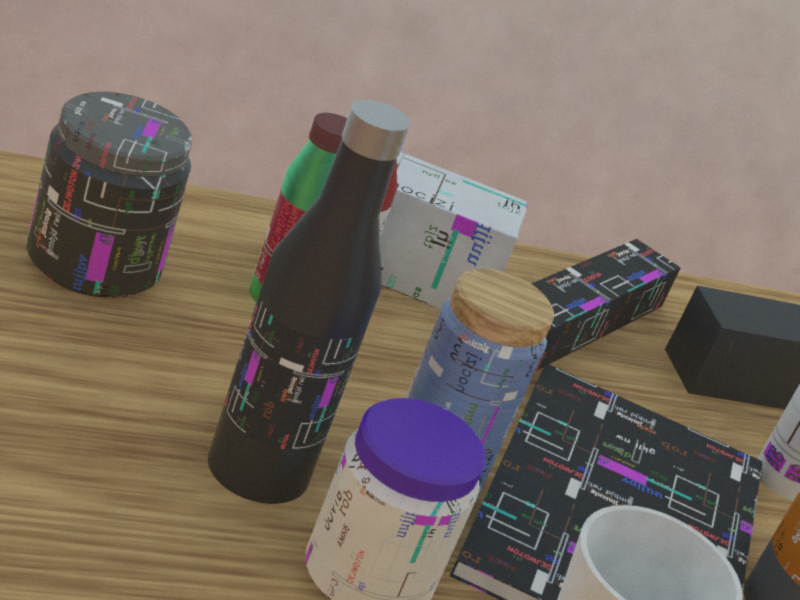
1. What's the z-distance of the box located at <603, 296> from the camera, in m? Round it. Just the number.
1.05
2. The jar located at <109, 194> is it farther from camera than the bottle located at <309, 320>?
yes
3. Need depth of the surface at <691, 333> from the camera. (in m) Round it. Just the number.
1.06
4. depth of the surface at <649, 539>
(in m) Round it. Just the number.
0.73
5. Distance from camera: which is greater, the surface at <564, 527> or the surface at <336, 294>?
surface at <564, 527>
